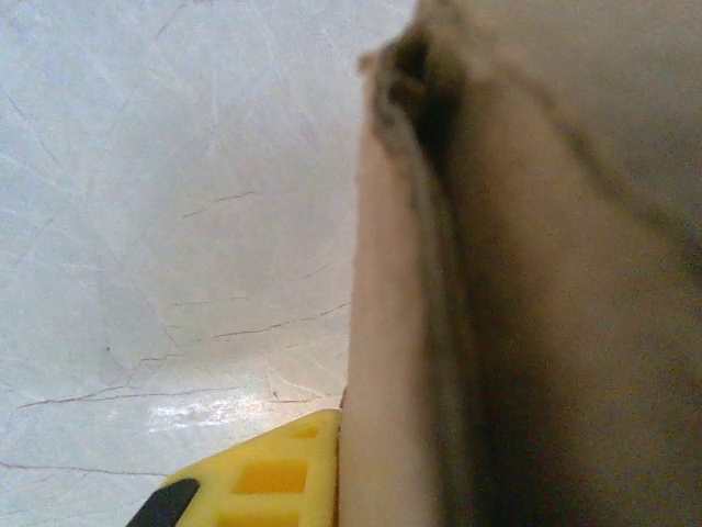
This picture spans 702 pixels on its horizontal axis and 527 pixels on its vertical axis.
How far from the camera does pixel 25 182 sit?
0.088 metres

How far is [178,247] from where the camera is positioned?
100mm

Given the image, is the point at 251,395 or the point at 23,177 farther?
the point at 251,395

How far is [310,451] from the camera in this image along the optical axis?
70 mm

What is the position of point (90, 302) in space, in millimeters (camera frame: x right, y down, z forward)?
(-58, 9, 97)

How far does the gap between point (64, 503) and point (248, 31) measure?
0.122 m

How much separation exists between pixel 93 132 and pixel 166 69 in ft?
0.066

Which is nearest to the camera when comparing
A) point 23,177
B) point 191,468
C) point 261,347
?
point 191,468

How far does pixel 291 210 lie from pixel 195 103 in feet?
0.104

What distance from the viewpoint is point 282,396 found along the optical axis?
11.7 cm

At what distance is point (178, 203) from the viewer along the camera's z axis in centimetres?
9.7

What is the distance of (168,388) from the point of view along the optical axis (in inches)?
4.23

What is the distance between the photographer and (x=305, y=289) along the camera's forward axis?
112 mm

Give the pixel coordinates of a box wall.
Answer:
(395, 362)

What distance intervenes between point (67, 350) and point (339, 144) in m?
0.080

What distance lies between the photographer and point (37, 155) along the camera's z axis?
8.7 cm

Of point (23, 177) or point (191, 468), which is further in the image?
point (23, 177)

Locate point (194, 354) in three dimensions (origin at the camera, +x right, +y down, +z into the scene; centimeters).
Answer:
(-3.7, 2.2, 10.7)
